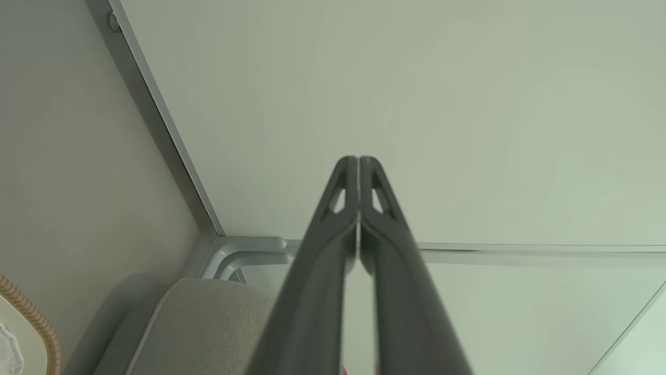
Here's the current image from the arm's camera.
Question: Report the depth value at the point at (x=124, y=183).
A) 1.451 metres B) 0.684 metres C) 0.152 metres D) 0.322 metres
Answer: B

Question: Length of the straight line joining the point at (x=281, y=97) and the point at (x=49, y=125)?
A) 0.897 metres B) 0.563 metres C) 0.354 metres D) 0.222 metres
Answer: C

Question: I'd like to know the distance between the point at (x=538, y=245) and the point at (x=597, y=266).
A) 0.315 metres B) 0.185 metres
Answer: B

Question: is the camera less than 0.8 metres away from the point at (x=281, y=97)
A) Yes B) No
Answer: A

Question: Say the depth of the point at (x=426, y=216).
A) 0.791 metres B) 0.546 metres
Answer: A

Question: Is the point at (x=597, y=266) farther from the camera than the point at (x=27, y=114)?
A) No B) Yes
Answer: B

